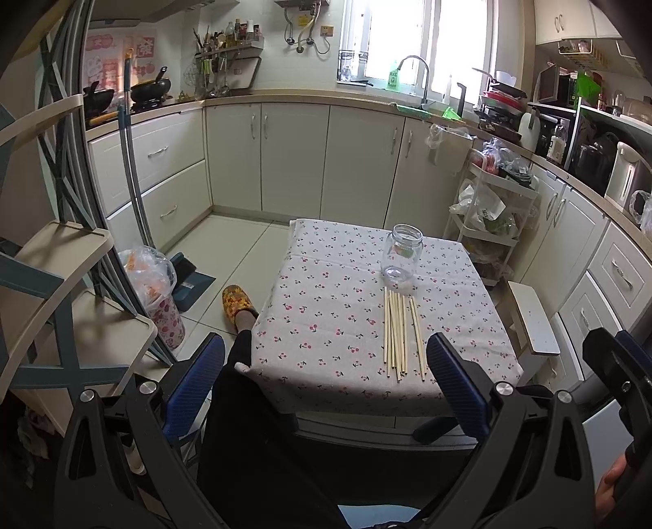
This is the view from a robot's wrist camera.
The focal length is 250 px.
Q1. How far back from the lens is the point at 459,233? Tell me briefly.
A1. It's 1168 mm away.

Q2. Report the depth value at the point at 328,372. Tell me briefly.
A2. The point at 328,372 sits about 365 mm away.

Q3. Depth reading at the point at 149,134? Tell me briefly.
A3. 832 mm from the camera.

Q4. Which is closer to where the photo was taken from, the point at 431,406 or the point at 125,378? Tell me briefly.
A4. Should be the point at 125,378.

